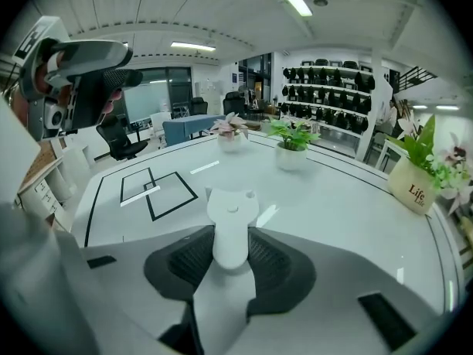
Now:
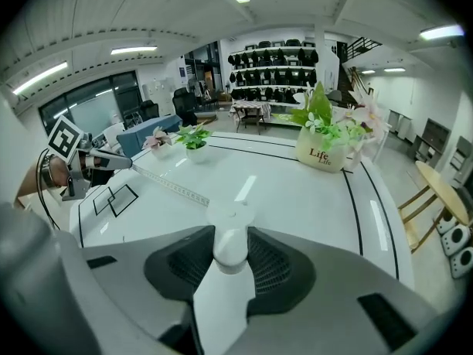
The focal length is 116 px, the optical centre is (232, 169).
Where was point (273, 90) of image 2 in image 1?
[325, 110]
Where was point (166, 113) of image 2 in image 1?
[214, 112]
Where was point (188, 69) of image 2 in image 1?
[241, 76]
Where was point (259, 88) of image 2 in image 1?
[311, 106]
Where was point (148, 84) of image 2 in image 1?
[200, 83]
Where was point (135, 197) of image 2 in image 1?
[192, 197]
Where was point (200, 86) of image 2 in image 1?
[249, 94]
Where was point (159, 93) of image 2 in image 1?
[210, 93]
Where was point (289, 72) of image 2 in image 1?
[344, 95]
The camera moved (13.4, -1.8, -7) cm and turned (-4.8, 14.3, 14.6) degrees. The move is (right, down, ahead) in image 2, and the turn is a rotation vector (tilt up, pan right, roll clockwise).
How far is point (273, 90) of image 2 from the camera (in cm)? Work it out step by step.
In image 1: (325, 110)
Lens distortion: too large to triangulate
Depth by eye ≈ 228.8 cm
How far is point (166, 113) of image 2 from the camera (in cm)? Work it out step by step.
In image 1: (214, 112)
Lens distortion: too large to triangulate
Depth by eye ≈ 399.4 cm
